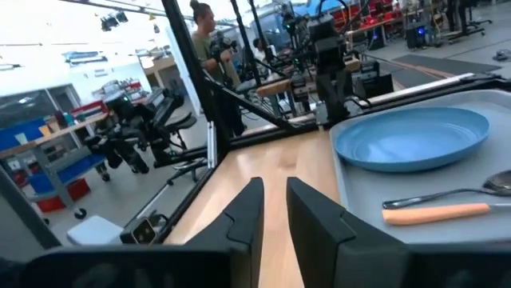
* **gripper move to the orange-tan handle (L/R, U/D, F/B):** Right: 191 millimetres, down: 137 millimetres, forward: 171 millimetres.
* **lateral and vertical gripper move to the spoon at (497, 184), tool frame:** Right: 295 millimetres, down: 105 millimetres.
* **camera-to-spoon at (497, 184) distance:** 324 millimetres.
